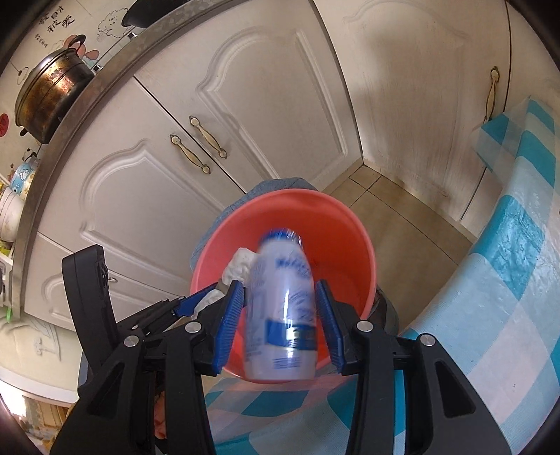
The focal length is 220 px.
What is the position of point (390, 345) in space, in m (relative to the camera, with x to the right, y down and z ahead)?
(0.040, 0.041, 0.063)

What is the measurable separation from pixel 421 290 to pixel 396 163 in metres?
0.404

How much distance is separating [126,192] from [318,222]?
397mm

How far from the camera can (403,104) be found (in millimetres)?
377

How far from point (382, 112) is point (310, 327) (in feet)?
1.851

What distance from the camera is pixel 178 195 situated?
452 millimetres

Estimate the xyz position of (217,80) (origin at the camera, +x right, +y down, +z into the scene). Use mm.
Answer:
(-126, -297, 333)

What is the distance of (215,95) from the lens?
0.354 metres

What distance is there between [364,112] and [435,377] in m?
0.647

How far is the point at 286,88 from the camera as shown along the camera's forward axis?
420 mm

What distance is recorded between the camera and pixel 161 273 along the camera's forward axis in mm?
563

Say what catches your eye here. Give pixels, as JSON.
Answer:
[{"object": "blue-checked cloth", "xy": [508, 280]}, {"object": "pot", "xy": [49, 91]}, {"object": "blue cap", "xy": [281, 235]}]

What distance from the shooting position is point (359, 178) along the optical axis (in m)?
0.800

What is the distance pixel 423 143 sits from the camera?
0.418m

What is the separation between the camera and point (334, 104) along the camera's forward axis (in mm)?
518

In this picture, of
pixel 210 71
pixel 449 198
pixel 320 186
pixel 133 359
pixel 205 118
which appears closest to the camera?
pixel 133 359

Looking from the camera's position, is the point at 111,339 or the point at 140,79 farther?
the point at 140,79

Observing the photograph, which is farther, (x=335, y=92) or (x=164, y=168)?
(x=335, y=92)
